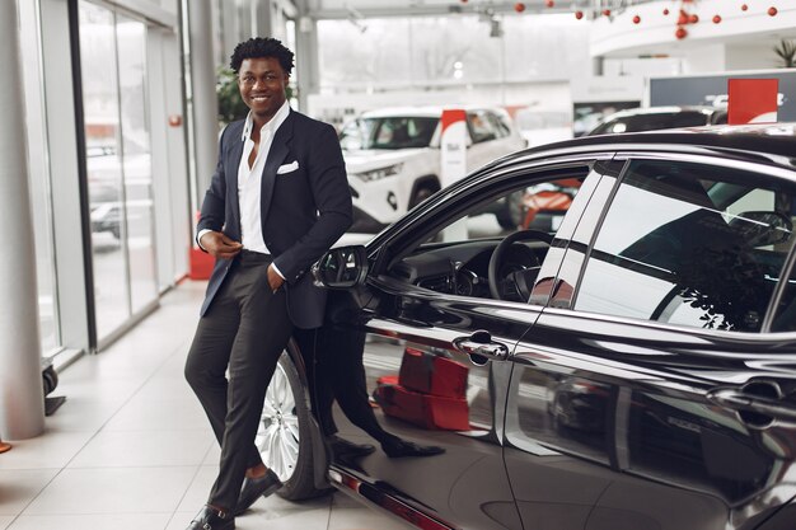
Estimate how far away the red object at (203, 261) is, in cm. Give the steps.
Endpoints: (197, 247), (197, 280)
Actual size ≈ 33.7 cm
Apparent size = 280 − 247 = 33 px
Focal length ≈ 1060 px
Depth = focal length × actual size / apparent size = 1060 × 33.7 / 33 = 1082.5 cm
